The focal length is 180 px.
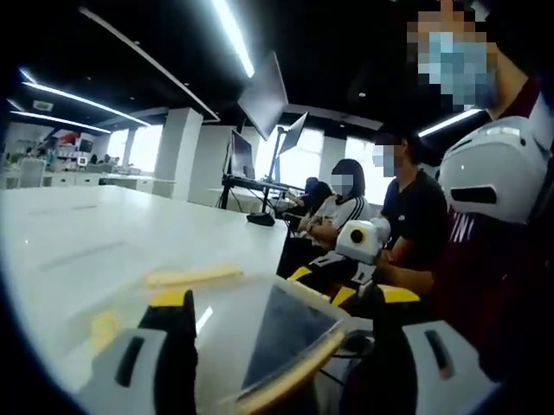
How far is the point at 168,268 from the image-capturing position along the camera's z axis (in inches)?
7.83

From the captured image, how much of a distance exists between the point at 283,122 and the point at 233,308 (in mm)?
4635

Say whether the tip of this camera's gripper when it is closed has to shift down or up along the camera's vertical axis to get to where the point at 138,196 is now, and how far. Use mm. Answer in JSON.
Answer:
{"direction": "up", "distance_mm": 95}

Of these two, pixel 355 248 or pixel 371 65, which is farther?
pixel 371 65

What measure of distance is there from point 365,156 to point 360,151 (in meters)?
0.19

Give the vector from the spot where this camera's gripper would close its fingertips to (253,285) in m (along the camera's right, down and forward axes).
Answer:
(-0.032, 0.048, 0.086)

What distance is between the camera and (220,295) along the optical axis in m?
0.18

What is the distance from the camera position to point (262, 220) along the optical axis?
589 millimetres

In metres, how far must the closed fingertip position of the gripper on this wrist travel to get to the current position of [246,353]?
0.07

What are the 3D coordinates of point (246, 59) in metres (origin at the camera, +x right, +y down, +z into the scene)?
(-0.464, -1.944, 1.799)

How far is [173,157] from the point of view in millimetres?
3549

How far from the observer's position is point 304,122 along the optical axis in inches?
56.24

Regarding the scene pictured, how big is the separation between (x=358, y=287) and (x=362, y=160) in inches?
194.03

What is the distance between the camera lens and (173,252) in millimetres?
249

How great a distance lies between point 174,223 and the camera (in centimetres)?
40.5

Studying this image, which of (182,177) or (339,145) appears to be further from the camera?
(339,145)

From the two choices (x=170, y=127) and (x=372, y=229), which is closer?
(x=372, y=229)

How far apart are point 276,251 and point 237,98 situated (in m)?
0.64

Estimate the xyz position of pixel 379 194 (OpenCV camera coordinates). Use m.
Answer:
(2.666, -0.330, 4.449)

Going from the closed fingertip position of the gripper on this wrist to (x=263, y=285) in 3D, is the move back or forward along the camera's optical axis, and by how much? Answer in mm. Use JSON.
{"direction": "forward", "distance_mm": 89}

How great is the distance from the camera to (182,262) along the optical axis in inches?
8.98

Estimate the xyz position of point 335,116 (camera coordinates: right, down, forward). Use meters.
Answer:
(1.215, -2.024, 3.628)

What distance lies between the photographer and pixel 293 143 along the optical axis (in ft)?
4.83

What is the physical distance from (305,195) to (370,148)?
332.6 centimetres

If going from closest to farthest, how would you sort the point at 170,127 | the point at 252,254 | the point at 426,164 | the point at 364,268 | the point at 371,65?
1. the point at 364,268
2. the point at 252,254
3. the point at 371,65
4. the point at 170,127
5. the point at 426,164

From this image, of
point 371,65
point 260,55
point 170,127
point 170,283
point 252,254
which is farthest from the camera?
point 170,127

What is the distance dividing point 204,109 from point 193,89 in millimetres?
896
